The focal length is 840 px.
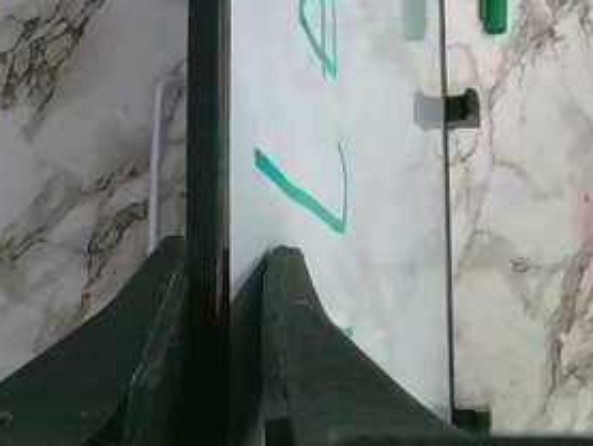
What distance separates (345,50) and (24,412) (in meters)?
0.153

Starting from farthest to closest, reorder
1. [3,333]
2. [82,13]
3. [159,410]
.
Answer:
1. [82,13]
2. [3,333]
3. [159,410]

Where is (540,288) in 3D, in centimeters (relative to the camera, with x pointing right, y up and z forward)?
(13.4, -3.5, 47.2)

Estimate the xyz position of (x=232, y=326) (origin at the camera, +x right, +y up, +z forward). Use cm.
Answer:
(-1.0, -1.5, 12.5)

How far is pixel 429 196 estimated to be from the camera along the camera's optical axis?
14.32 inches

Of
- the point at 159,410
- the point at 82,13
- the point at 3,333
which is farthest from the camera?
the point at 82,13

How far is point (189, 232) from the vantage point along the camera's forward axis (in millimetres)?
126

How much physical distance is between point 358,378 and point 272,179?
2.60 inches

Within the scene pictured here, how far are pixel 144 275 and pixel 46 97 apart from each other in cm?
22.0

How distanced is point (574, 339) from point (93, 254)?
288 mm

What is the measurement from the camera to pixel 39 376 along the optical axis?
0.285 ft

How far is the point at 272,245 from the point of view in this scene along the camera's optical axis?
0.484 ft

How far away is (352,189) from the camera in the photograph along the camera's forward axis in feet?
0.705

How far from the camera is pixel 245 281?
0.434 ft

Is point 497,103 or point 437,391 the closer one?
point 437,391

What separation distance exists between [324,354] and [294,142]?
76 mm

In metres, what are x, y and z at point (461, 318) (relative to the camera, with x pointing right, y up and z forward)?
(0.084, -0.048, 0.438)

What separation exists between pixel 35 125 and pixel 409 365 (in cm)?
16.8

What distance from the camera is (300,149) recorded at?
169 millimetres

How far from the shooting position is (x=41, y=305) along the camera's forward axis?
12.58 inches

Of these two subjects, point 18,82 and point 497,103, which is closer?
point 18,82

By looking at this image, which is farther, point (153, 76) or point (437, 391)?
point (437, 391)

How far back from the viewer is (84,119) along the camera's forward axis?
0.331 metres
